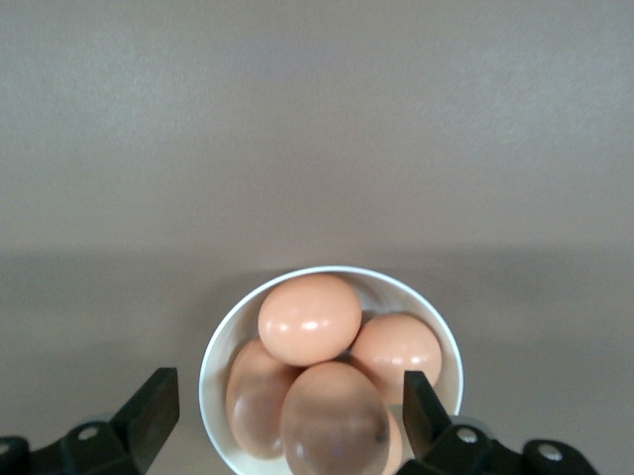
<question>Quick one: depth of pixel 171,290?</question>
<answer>It's 20.9 centimeters away.</answer>
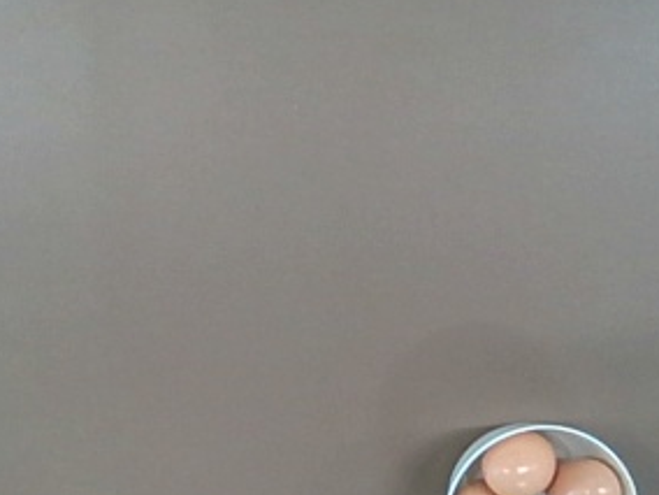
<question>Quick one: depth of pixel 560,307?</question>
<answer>It's 57.6 centimeters away.</answer>
